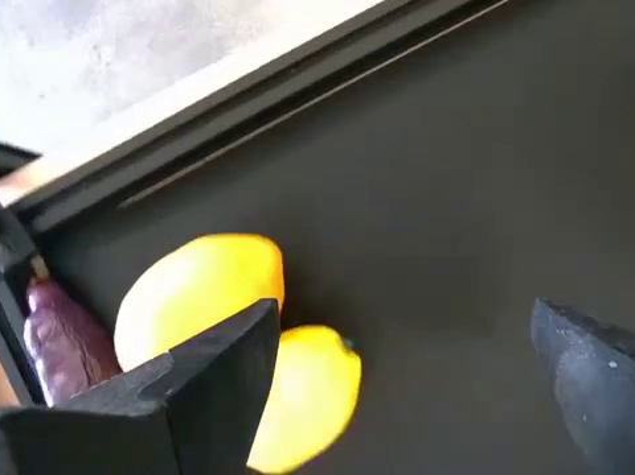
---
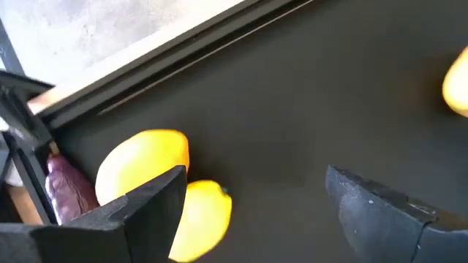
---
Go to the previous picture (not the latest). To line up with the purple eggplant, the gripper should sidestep left.
